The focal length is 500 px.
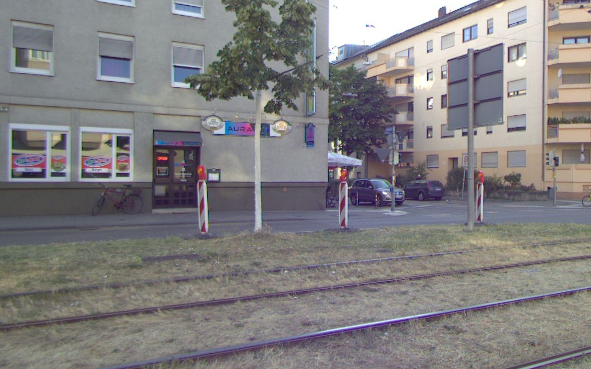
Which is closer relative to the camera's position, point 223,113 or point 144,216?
point 144,216

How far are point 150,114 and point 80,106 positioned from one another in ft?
7.37

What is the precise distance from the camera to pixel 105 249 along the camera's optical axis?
868 cm

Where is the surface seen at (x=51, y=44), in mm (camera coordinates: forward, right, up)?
(18249, -8187, 4599)

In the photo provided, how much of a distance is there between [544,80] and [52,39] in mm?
31131

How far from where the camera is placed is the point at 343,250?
28.5 feet

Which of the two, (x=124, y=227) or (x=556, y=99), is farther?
(x=556, y=99)

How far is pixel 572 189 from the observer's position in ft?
109

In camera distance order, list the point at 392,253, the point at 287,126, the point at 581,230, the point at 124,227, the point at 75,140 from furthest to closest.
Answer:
the point at 287,126 → the point at 75,140 → the point at 124,227 → the point at 581,230 → the point at 392,253

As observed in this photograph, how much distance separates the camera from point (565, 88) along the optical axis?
33079mm

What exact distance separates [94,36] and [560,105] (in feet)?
104

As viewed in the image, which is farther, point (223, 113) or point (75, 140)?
point (223, 113)

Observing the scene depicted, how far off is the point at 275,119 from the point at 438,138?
29318 mm

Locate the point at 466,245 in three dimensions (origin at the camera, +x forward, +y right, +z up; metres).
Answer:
(9.18, 3.28, -1.12)

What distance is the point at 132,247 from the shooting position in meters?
8.79

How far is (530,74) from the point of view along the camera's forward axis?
36252 mm

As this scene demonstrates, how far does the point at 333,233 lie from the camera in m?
10.8

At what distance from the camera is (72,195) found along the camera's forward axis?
737 inches

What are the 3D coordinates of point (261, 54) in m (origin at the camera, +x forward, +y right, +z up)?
(9.61, -0.62, 2.39)

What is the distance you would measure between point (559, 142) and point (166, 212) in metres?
30.0

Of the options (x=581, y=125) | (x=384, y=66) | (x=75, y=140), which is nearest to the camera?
(x=75, y=140)

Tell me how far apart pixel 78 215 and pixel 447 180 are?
30519 mm

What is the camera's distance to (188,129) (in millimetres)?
20252
